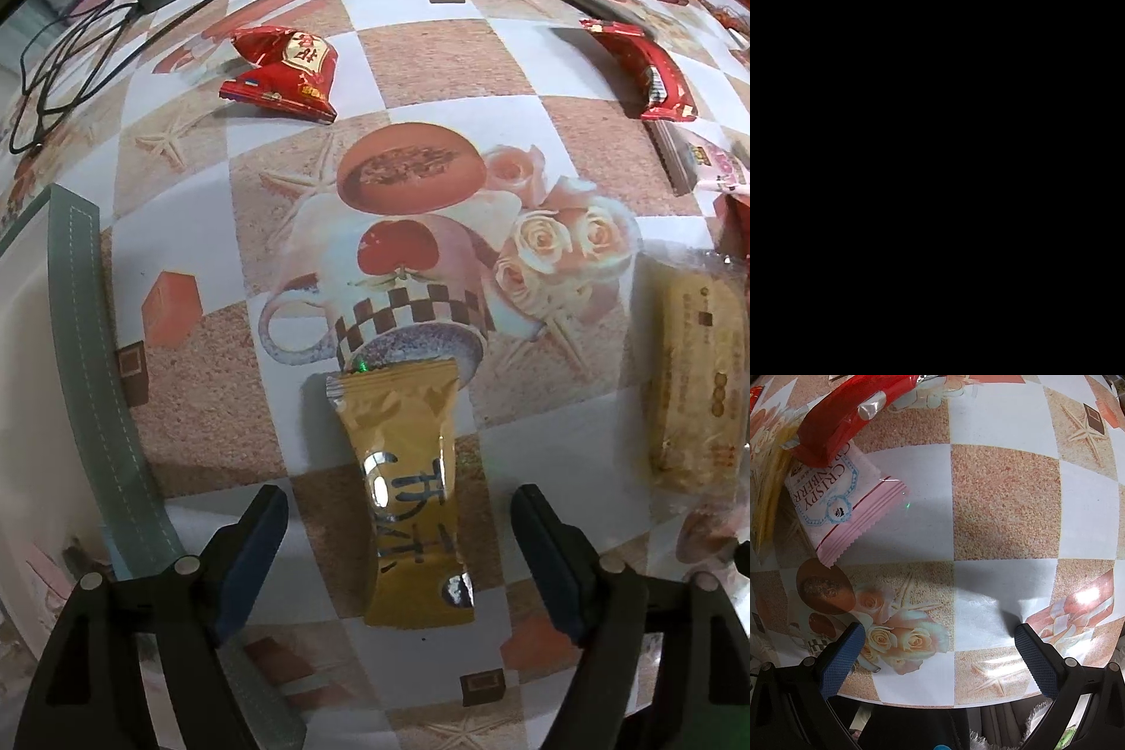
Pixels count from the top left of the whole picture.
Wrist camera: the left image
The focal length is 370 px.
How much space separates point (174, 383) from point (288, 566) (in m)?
0.083

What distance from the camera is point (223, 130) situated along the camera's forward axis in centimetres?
12.6

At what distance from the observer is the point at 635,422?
0.367ft

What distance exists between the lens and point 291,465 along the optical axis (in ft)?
0.406

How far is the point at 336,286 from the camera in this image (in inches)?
4.79

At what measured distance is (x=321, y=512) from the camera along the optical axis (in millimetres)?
123

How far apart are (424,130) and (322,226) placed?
57 millimetres

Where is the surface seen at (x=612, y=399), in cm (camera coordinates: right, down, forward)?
(8.6, 0.8, 11.3)

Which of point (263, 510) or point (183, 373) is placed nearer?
point (263, 510)

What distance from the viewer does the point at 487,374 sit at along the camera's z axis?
11.7cm

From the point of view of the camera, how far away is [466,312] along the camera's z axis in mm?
118

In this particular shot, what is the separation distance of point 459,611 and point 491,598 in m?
0.024

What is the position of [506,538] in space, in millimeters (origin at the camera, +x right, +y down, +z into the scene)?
(47, 59, 117)

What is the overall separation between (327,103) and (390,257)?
0.240 feet

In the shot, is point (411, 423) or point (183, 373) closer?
point (411, 423)

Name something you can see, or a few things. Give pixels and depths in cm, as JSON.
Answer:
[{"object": "gold packet", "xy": [407, 496], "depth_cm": 10.4}]

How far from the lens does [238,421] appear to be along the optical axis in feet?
0.411
